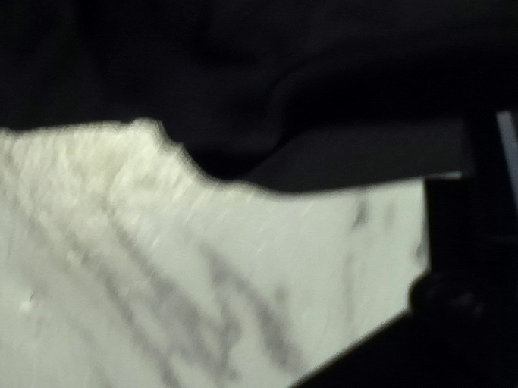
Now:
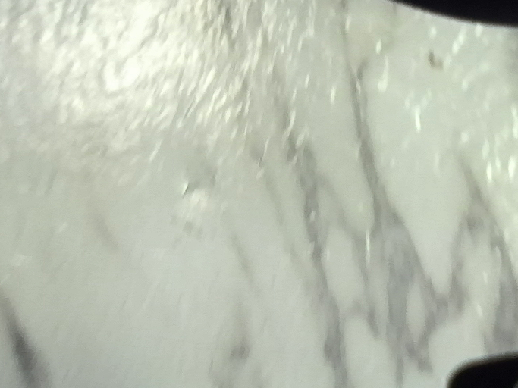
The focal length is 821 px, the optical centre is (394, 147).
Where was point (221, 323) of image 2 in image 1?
[89, 379]
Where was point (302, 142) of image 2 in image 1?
[89, 253]
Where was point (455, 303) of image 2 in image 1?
[233, 329]
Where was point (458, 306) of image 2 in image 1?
[236, 331]
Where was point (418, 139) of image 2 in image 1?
[160, 233]
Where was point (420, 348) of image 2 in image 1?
[225, 365]
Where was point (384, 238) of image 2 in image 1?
[168, 299]
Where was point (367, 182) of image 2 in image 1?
[141, 267]
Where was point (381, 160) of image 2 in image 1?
[143, 251]
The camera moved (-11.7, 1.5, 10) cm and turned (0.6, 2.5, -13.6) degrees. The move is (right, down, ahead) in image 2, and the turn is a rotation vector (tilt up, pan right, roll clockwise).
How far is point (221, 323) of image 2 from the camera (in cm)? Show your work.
In image 1: (89, 379)
Lens distortion: small
With the camera's turn undone = (89, 379) rotated by (-0.6, -2.5, 13.6) degrees = (-1, 308)
Disparity in x = -1 - 221 = -222 px
Pixels from centre = -1 - 394 = -395 px
Depth = (focal length * move right - pixels from centre * move ahead) / disparity = (821 * (-11.7) - (-395) * 10) / (-222) = (-9605.7 - (-3950)) / (-222) = -5655.7 / (-222) = 25.5 cm
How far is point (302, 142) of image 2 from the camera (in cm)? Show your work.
In image 1: (89, 253)
Lens distortion: small
With the camera's turn undone = (89, 253) rotated by (-0.6, -2.5, 13.6) degrees = (30, 183)
Disparity in x = 30 - 302 = -272 px
Pixels from centre = 30 - 394 = -364 px
Depth = (focal length * move right - pixels from centre * move ahead) / disparity = (821 * (-11.7) - (-364) * 10) / (-272) = (-9605.7 - (-3640)) / (-272) = -5965.7 / (-272) = 21.9 cm
